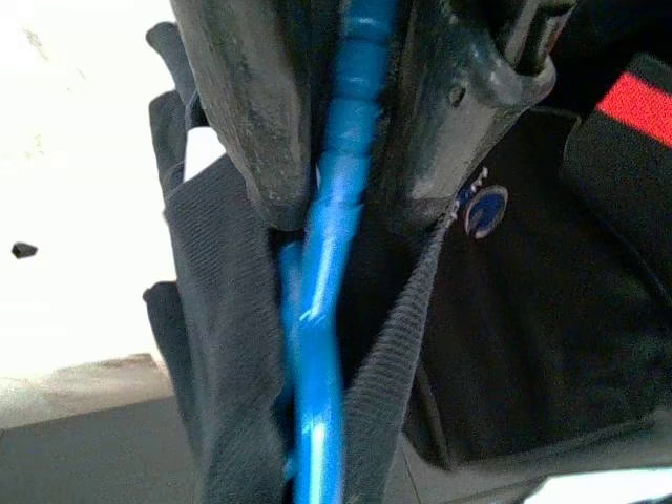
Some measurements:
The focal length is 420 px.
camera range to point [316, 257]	76 millimetres
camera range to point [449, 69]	57 millimetres
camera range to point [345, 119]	69 millimetres
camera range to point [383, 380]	79 millimetres
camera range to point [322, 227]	74 millimetres
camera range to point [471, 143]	62 millimetres
